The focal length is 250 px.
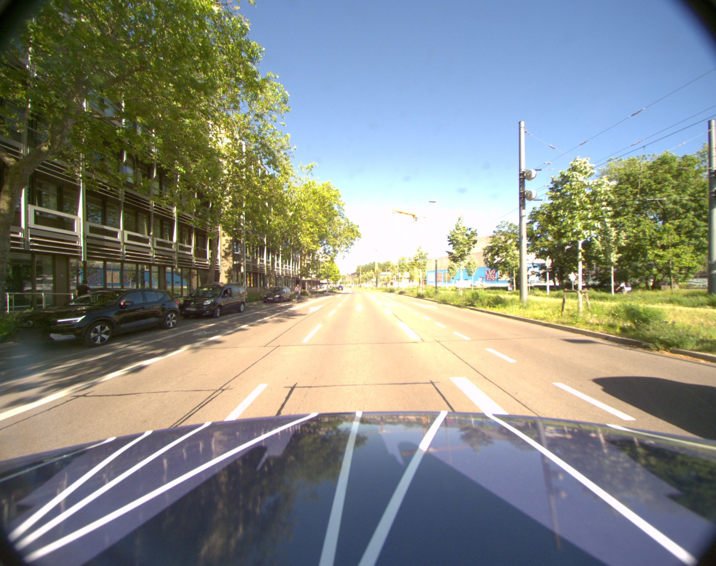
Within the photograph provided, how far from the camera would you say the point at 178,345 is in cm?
778

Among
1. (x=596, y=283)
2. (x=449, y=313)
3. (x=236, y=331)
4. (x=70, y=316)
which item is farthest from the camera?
(x=596, y=283)

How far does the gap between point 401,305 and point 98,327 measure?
610 inches

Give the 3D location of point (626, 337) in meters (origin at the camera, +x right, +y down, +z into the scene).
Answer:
(6.79, 1.30, 6.39)

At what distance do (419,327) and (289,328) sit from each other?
5089 mm

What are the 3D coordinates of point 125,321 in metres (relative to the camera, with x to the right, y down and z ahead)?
(-7.35, 1.12, 7.90)

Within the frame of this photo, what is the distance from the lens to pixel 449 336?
781 cm

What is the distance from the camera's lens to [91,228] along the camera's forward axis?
53.6ft

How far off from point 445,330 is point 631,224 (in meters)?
37.4

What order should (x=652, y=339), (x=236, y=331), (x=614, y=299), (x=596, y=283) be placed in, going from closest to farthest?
(x=652, y=339), (x=236, y=331), (x=614, y=299), (x=596, y=283)

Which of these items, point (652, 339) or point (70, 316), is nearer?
point (652, 339)

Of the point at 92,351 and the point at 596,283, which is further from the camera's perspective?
the point at 596,283

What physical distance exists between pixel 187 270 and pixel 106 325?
859 inches

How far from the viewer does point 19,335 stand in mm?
6236

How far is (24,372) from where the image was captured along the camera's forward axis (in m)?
5.51

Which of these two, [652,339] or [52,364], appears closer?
[652,339]

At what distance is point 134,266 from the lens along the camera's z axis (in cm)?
2012

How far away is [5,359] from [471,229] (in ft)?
71.6

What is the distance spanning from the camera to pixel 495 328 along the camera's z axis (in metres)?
8.84

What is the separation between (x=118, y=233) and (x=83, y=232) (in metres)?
4.12

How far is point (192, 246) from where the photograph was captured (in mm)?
24554

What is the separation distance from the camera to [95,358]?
257 inches

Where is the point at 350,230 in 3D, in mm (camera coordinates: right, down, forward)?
(-1355, -8301, 37462)
